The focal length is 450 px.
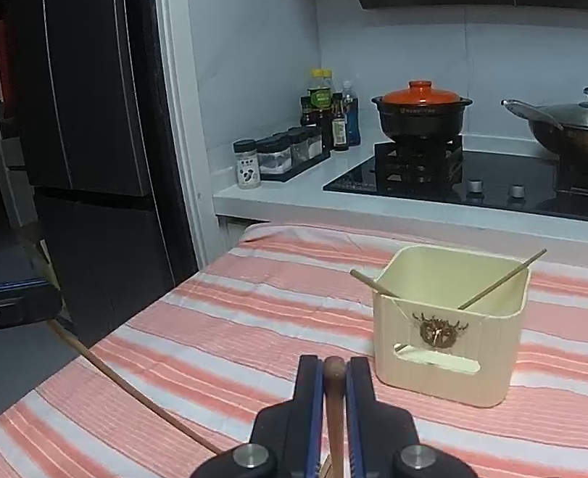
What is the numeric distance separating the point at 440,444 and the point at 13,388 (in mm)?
1994

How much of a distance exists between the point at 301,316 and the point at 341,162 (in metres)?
0.665

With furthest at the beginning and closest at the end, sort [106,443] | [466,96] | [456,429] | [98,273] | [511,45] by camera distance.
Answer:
[98,273], [466,96], [511,45], [106,443], [456,429]

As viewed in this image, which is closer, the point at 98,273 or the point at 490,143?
the point at 490,143

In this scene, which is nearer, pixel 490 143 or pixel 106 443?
pixel 106 443

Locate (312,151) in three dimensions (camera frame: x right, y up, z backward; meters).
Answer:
(0.051, 0.241, -1.221)

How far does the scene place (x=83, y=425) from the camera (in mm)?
470

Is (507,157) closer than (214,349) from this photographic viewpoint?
No

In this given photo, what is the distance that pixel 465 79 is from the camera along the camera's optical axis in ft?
3.822

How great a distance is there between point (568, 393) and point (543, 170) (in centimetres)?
72.7

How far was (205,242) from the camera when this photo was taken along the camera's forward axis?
3.487ft

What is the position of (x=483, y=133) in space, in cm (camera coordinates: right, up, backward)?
(55.4, 31.6, -120.1)

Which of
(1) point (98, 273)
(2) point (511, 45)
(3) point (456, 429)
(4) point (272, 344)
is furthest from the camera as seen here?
(1) point (98, 273)

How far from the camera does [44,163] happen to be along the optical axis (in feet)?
4.644

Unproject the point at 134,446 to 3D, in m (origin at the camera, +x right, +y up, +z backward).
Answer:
(-0.183, -0.229, -0.439)

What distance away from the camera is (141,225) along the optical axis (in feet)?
3.780

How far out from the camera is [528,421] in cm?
39.6

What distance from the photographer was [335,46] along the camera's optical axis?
133.5 centimetres

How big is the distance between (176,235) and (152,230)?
3.83 inches

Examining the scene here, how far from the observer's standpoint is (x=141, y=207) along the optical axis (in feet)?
3.740

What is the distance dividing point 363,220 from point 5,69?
153.4cm

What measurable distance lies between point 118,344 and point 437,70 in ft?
3.635

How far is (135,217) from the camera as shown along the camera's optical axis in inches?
45.57
